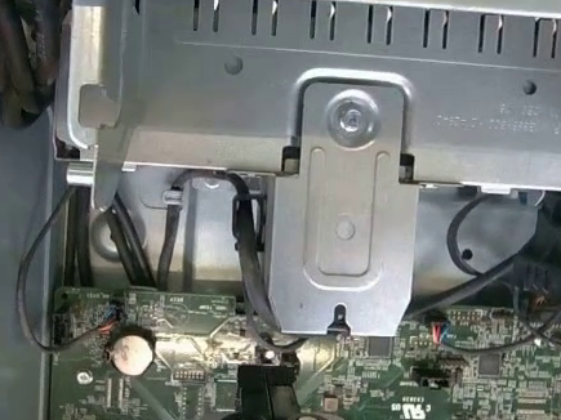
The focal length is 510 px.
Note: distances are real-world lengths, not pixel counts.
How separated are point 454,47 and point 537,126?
0.04 m

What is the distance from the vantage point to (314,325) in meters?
0.17

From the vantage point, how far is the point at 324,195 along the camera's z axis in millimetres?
172

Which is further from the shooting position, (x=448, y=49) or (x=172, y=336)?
(x=172, y=336)

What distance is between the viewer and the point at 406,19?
17.0 cm

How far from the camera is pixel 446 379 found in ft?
0.87

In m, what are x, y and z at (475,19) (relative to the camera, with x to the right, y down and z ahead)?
(0.064, -0.063, 0.173)

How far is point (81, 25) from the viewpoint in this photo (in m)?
0.10

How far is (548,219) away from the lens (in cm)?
21.5

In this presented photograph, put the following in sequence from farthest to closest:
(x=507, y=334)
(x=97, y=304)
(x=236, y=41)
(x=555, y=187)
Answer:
(x=507, y=334), (x=97, y=304), (x=555, y=187), (x=236, y=41)

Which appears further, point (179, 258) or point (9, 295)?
point (179, 258)

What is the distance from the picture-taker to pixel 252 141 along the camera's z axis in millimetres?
168

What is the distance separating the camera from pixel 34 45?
0.14 metres

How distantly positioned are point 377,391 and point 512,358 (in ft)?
0.24

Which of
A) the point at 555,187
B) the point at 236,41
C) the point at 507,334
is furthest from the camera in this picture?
the point at 507,334

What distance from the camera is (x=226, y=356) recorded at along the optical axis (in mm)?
257

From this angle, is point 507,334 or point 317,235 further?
point 507,334

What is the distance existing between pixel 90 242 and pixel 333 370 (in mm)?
139

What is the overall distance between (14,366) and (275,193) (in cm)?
13.1

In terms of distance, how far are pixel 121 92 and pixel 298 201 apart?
69 mm

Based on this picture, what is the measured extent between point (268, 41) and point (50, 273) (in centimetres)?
15.8

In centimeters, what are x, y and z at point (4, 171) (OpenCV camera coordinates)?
(-10.1, -1.4, 17.8)

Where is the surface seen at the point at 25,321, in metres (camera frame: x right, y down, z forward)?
(-0.104, 0.046, 0.202)
